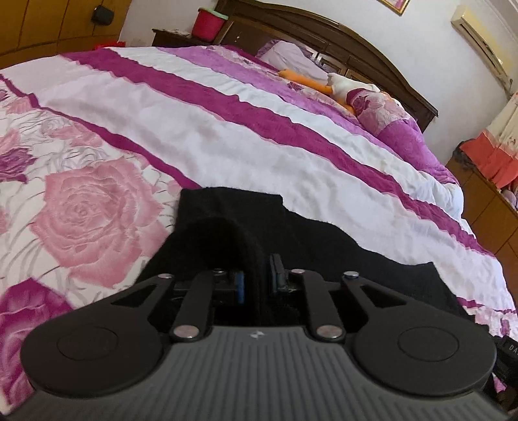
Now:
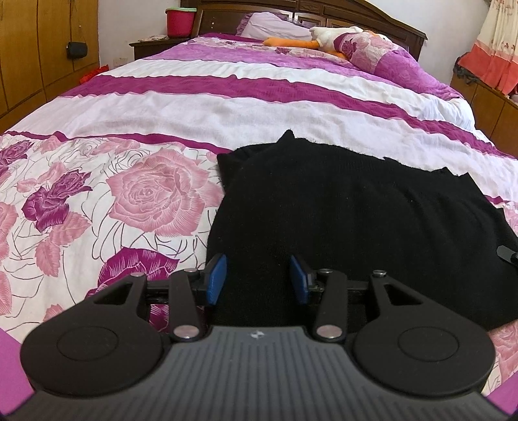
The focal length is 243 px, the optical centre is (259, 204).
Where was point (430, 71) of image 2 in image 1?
[432, 148]
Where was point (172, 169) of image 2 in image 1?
[120, 190]
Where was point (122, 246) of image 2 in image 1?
[29, 276]
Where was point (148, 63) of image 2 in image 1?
[159, 54]
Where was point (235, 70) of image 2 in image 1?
[240, 91]
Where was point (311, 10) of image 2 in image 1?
[336, 56]
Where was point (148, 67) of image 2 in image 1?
[157, 57]
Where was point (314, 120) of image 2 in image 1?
[306, 176]
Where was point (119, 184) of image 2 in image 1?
[56, 188]
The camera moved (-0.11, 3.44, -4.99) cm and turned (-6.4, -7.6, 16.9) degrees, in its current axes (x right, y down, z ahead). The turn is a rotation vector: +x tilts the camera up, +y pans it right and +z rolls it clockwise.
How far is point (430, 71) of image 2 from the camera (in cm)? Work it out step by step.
Match in image 1: (432, 148)
Lens distortion: too large to triangulate
Depth ≈ 162.3 cm
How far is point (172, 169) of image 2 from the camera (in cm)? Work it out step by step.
Match in image 1: (120, 190)
Lens distortion: too large to triangulate
Depth ≈ 23.8 cm
